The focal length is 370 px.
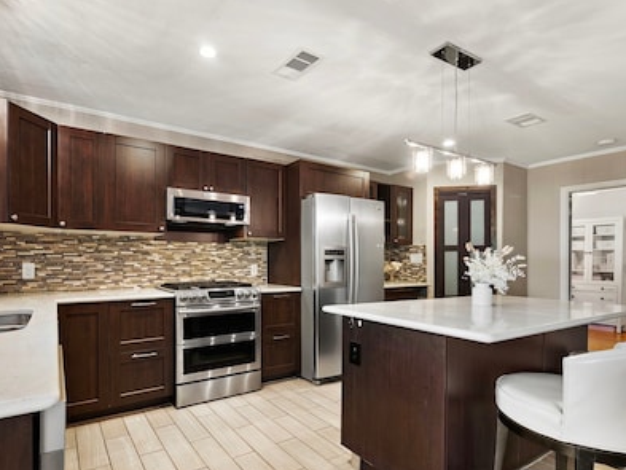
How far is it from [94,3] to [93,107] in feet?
4.83

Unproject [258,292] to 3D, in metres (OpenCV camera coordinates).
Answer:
(-0.54, 0.55, 3.37)

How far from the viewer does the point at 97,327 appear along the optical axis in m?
2.54

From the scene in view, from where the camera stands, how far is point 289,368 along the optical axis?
3642mm

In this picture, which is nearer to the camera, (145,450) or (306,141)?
(145,450)

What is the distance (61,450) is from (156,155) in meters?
2.85

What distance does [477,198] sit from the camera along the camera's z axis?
5170 millimetres

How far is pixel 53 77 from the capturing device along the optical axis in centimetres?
259

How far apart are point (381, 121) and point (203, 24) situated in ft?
6.75

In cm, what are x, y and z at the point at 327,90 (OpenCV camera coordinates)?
(8, -113, 300)

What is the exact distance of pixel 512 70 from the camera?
2823mm

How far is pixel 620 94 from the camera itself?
3.28 metres

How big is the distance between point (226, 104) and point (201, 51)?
0.79m

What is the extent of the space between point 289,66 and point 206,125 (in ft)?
4.49

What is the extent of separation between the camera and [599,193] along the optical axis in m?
7.28

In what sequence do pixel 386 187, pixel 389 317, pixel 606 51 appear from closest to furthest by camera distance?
pixel 389 317
pixel 606 51
pixel 386 187

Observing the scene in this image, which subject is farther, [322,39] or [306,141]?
[306,141]

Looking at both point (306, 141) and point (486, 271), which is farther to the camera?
point (306, 141)

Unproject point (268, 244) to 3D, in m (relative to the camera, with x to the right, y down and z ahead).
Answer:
(-0.57, 0.13, 4.29)

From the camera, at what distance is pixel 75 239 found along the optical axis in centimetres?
306

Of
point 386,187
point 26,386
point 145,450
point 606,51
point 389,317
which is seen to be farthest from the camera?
point 386,187

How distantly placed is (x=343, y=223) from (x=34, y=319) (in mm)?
2861

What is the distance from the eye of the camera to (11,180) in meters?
2.26
